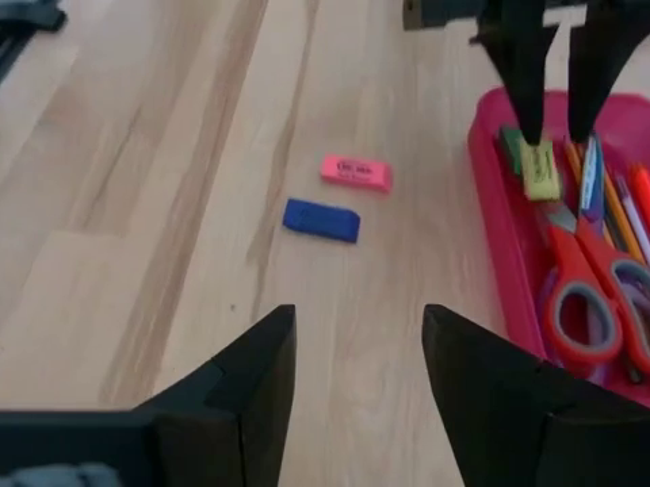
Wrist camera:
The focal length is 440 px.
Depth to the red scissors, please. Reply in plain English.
It's roughly 25.1 centimeters from the lens.
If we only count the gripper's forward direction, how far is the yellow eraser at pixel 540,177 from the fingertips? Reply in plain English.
Looks like 19.7 centimeters.
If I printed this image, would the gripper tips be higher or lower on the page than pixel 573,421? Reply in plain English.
The gripper tips are higher in the image.
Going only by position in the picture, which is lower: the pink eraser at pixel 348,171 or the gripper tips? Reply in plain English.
The gripper tips are lower in the picture.
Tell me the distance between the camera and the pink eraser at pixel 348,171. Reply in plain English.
Somewhere near 30.8 centimeters.
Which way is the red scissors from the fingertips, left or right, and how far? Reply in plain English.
15.5 centimeters to the right, approximately.
